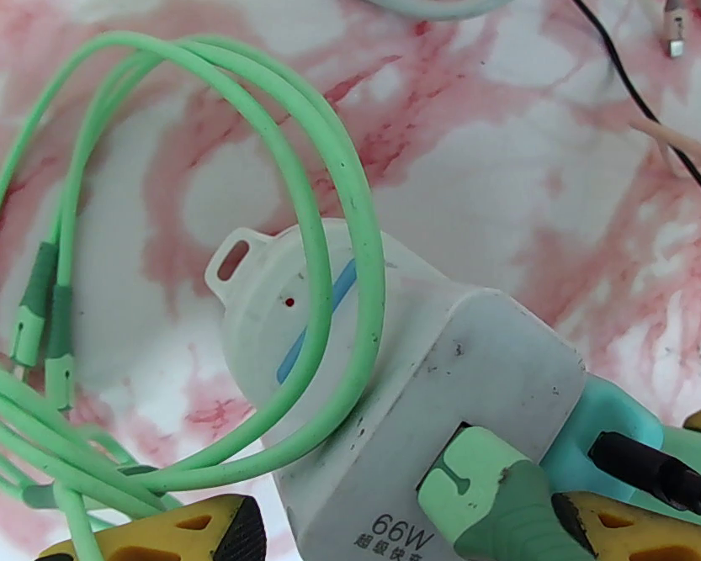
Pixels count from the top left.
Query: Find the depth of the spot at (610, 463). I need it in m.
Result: 0.083
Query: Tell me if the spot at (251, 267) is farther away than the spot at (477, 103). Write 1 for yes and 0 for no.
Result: 0
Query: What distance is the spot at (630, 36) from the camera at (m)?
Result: 0.190
